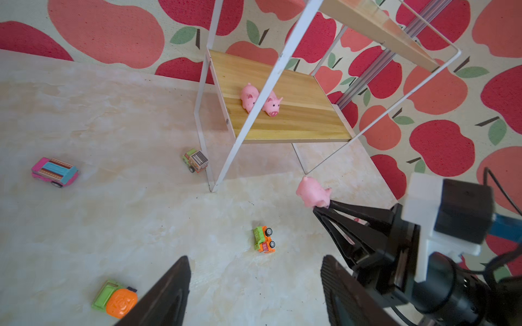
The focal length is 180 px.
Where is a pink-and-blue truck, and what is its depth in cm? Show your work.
Pixel: (55, 171)
Endpoints: (51, 181), (59, 160)
Size in the image = sqrt((59 - 51)^2 + (181 - 160)^2) = 22 px
Real size: about 3.0 cm
Distance = focal length * real size / size in the image = 180 * 3.0 / 22 = 24.5 cm
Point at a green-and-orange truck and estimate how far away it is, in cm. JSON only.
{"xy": [264, 239], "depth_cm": 34.9}
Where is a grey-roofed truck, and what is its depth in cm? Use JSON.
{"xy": [195, 160], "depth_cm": 35.7}
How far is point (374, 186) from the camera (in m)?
0.655
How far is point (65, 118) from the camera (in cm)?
32.7
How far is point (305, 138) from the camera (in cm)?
33.6
